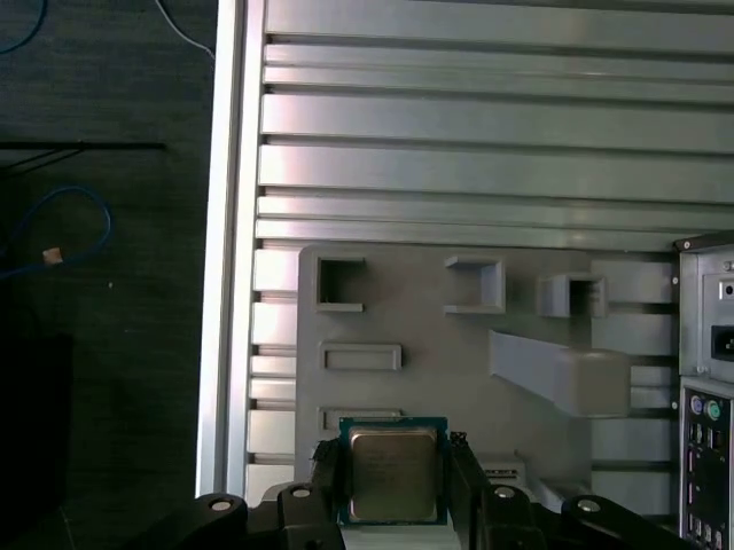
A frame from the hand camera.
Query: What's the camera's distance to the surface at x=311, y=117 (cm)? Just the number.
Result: 34.6
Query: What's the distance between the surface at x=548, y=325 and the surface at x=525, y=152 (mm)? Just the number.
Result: 133
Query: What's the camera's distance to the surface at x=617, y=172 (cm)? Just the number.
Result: 34.9
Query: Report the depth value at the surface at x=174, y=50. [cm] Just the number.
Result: 121.6
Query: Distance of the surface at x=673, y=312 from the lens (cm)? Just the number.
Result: 34.7
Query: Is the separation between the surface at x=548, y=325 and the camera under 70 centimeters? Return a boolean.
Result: True
